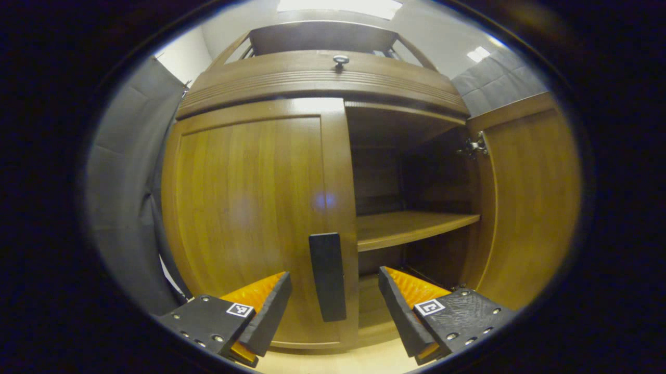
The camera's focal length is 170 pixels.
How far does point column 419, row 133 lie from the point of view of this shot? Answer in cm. roughly 36.3 cm
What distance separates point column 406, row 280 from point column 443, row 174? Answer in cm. roughly 40.0 cm
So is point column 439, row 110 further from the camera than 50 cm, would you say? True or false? false
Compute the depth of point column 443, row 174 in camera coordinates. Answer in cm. roughly 39.2 cm
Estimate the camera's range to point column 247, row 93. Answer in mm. roughly 177 mm
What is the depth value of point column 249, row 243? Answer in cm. roughly 18.5 cm
